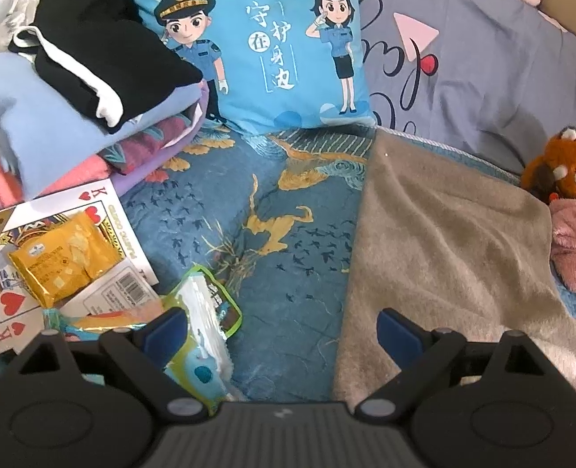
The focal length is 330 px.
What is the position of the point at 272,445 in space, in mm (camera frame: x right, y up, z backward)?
(-3, -37, -50)

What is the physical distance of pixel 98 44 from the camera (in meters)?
0.291

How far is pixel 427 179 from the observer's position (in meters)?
0.476

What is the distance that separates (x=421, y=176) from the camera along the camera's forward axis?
1.566 ft

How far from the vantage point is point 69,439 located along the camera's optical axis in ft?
0.137

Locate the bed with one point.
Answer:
[260, 225]

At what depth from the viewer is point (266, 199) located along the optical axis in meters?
0.488

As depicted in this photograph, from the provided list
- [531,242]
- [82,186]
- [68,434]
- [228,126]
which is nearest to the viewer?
[68,434]

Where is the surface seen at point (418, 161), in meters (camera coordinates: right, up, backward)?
(0.212, 0.117, -0.499)

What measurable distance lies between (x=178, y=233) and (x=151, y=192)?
6.7cm

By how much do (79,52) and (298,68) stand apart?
344 mm

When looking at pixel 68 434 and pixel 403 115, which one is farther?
pixel 403 115

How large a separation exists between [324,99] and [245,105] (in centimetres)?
14.3

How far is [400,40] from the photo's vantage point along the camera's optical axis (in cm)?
58.6

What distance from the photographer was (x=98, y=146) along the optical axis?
0.902 ft

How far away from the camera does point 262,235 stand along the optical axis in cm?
41.8

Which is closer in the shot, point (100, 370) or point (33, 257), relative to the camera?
point (100, 370)

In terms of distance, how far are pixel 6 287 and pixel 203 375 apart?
18.2cm
